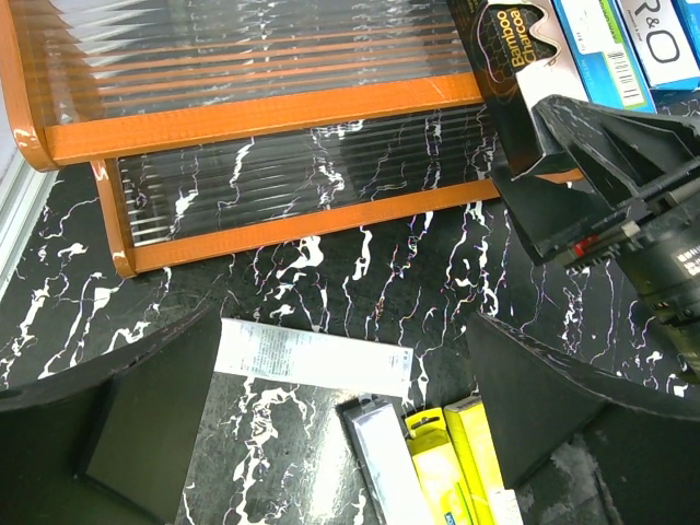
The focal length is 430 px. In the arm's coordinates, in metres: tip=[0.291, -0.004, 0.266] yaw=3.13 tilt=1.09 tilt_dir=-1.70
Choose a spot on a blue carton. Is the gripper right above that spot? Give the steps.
Blue carton: at (608, 66)
Spot straight below the gripper: (292, 342)
Error right in the image: about 0.185 m
Error up in the image: about 0.175 m
Image right, in the arm's axes = (cos(yaw), sin(yaw)) = (cos(3.13), sin(3.13)) = (-1.000, 0.012)
Image up, in the arm's axes = (-sin(yaw), cos(yaw)) = (-0.012, -1.000)
Move = error right * image right + error up * image up = 0.185 * (-1.000, 0.012) + 0.175 * (-0.012, -1.000) = (-0.187, -0.173) m
Target = tip + move = (0.291, -0.004) + (-0.187, -0.173) = (0.104, -0.177) m
Distance to move = sqrt((-0.187)^2 + (-0.173)^2) = 0.255 m
Lined up (within 0.02 m)? 0.255 >= 0.02, so no
